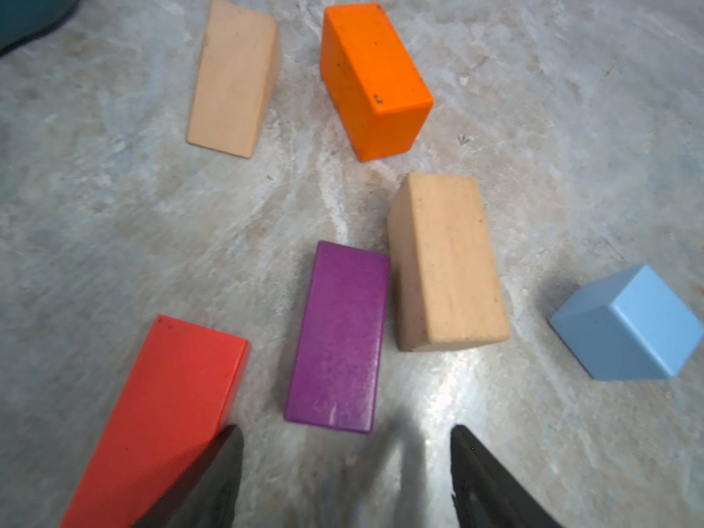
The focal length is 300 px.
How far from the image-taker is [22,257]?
10.3 centimetres

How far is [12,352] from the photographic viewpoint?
9.4 cm

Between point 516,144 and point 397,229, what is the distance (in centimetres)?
10.1

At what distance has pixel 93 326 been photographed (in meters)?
0.100

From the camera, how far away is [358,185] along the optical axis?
0.458 feet

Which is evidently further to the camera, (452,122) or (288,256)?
(452,122)

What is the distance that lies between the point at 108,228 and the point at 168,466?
8.4 cm

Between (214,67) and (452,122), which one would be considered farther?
(452,122)

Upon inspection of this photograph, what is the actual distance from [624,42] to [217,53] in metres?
0.284

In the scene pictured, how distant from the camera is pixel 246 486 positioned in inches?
3.66

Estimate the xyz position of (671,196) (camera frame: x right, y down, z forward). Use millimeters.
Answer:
(188, -37, 178)

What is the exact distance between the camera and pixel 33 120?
12.0 cm

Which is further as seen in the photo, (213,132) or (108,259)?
(213,132)

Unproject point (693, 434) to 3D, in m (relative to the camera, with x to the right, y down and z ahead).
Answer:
(0.148, 0.069, 0.129)

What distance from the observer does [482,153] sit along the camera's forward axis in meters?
0.161

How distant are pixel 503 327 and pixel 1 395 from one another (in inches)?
6.28

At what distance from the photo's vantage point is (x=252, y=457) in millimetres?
96
